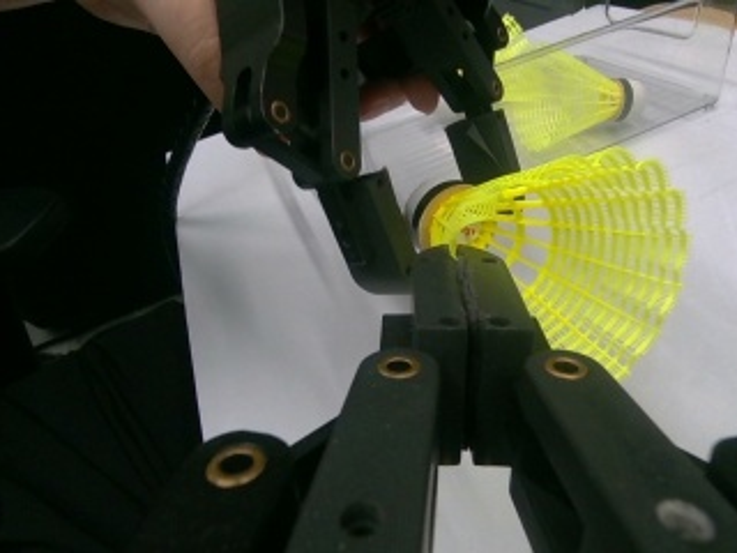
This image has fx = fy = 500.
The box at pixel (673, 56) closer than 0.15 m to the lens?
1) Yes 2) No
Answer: 2
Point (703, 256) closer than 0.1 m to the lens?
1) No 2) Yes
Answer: 1
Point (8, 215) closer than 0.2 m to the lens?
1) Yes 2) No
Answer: 2
